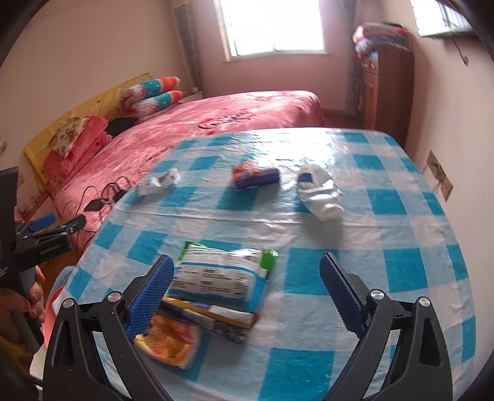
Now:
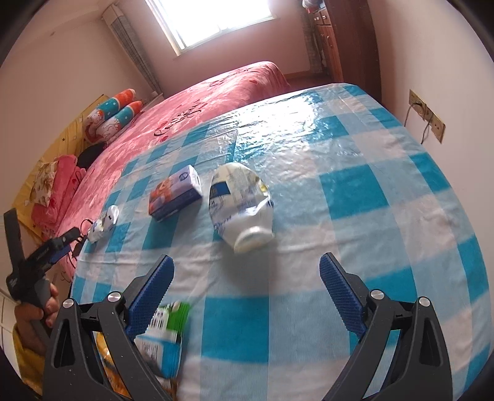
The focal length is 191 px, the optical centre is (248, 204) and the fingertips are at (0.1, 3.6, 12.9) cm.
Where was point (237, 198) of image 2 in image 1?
[317, 187]
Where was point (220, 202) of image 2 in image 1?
[305, 186]
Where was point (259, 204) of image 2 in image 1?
[334, 193]
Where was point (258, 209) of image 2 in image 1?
[335, 195]
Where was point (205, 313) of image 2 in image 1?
[289, 259]
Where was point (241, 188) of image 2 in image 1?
[320, 181]
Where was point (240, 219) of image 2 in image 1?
[323, 198]
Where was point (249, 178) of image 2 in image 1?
[326, 177]
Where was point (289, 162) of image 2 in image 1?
[345, 176]
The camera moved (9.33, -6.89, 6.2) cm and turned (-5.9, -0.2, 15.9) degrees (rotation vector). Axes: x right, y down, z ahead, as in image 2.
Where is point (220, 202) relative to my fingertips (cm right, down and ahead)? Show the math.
Same point in image 1: (305, 186)
Lens distortion: small
Corrected for the turn = (305, 186) rotated by (5.9, 0.2, -15.9) degrees = (297, 151)
Disparity in x = 297 - 220 = 77 px
Pixels from centre = 297 - 248 = 49 px
Depth = (focal length * move right - pixels from centre * move ahead) / disparity = (191 * 9.33 - 49 * 6.2) / 77 = (1782.03 - 303.8) / 77 = 1478.23 / 77 = 19.2 cm
Right of the camera = (x - centre x) * depth / focal length = (220 - 248) * 19.2 / 191 = -2.8 cm
Down from the camera = (y - centre y) * depth / focal length = (202 - 204) * 19.2 / 191 = -0.2 cm
Offset = (right, down, depth) - fingertips = (-2.8, -0.2, 19.2) - (0.1, 3.6, 12.9) = (-2.9, -3.8, 6.3) cm
Between the fingers? no
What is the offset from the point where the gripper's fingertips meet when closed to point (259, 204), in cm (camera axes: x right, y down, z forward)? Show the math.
Same point in image 1: (334, 193)
Lens distortion: too large to triangulate
Depth by eye: about 16.4 cm
Right of the camera = (x - centre x) * depth / focal length = (259 - 248) * 16.4 / 191 = 0.9 cm
Down from the camera = (y - centre y) * depth / focal length = (204 - 204) * 16.4 / 191 = 0.0 cm
Offset = (right, down, depth) - fingertips = (0.9, 0.0, 16.4) - (0.1, 3.6, 12.9) = (0.8, -3.6, 3.5) cm
Between the fingers? no
